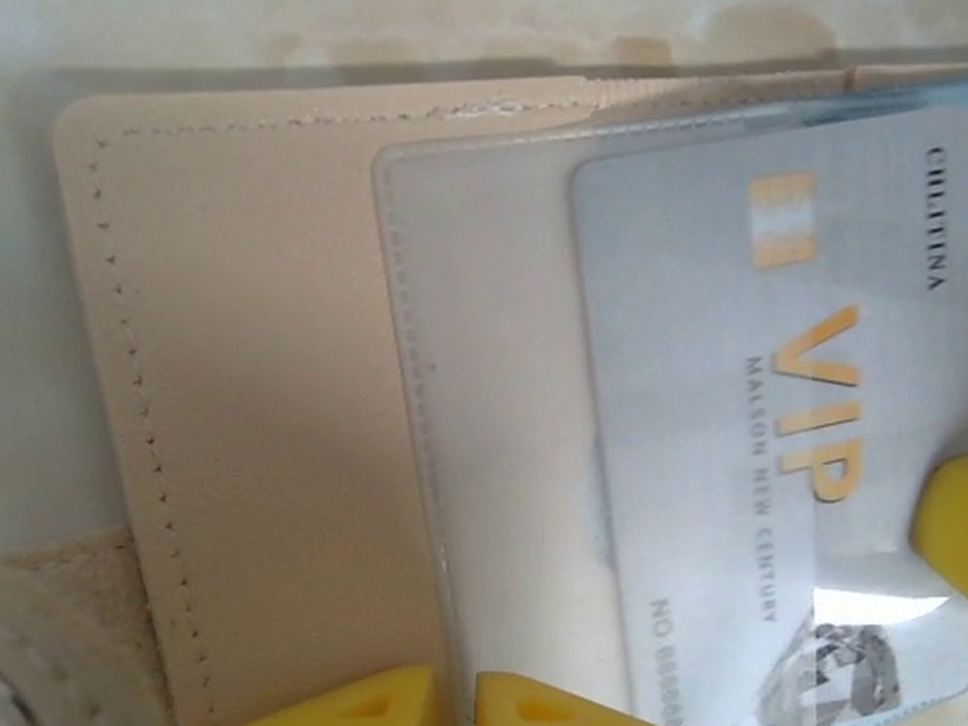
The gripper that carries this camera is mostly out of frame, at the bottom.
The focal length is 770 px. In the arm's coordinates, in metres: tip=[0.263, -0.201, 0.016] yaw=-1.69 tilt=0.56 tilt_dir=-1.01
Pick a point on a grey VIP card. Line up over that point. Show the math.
Grey VIP card: pixel (752, 401)
Where the gripper would land: (452, 705)
Gap right in the image ≈ 0.040 m
Gap up in the image ≈ 0.037 m
Image right, in the arm's axes = (cos(yaw), sin(yaw)) = (cos(-1.69), sin(-1.69)) = (-0.119, -0.993)
Image up, in the arm's axes = (-sin(yaw), cos(yaw)) = (0.993, -0.119)
Move = gap right · image right + gap up · image up = 0.040 · (-0.119, -0.993) + 0.037 · (0.993, -0.119) = (0.032, -0.044) m
Goal = tip + move = (0.263, -0.201) + (0.032, -0.044) = (0.295, -0.245) m
Distance to move = √(0.032² + (-0.044)²) = 0.054 m
Lined up already (within 0.02 m)? 0.054 ≥ 0.02, so no
